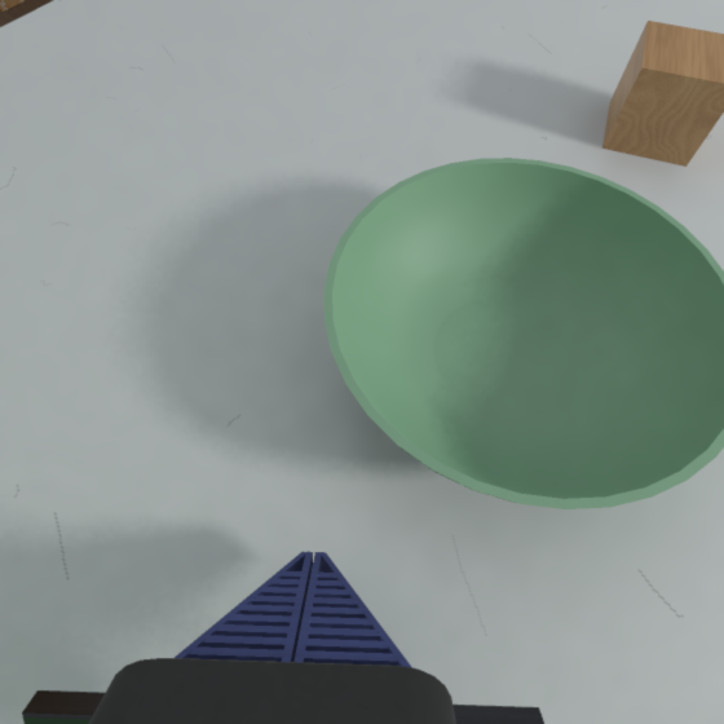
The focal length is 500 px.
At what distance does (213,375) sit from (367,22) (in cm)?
28.4

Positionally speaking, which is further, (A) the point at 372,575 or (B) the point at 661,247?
(B) the point at 661,247

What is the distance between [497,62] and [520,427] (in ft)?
0.838

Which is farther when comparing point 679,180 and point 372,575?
point 679,180

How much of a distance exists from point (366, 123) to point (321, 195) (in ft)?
0.212

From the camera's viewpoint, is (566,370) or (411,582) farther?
(566,370)

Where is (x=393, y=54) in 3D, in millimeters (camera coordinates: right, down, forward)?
(21, -201, 327)

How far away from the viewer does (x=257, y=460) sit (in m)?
0.193

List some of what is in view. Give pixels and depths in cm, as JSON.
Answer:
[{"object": "block", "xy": [667, 95], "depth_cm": 24.9}, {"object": "bowl", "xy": [532, 332], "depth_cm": 21.7}]

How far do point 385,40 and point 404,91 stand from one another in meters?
0.056

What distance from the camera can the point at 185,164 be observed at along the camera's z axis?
10.80 inches

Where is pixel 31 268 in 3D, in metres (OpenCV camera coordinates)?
(-0.157, -0.045, 0.238)

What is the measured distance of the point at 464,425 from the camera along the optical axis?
19.5cm

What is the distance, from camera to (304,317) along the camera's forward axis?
0.739ft

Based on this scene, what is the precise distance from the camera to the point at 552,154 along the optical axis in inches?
11.03

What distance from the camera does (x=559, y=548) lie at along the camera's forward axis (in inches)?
6.99

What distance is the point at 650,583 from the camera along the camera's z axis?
0.172 metres

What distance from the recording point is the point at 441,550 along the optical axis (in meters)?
0.177
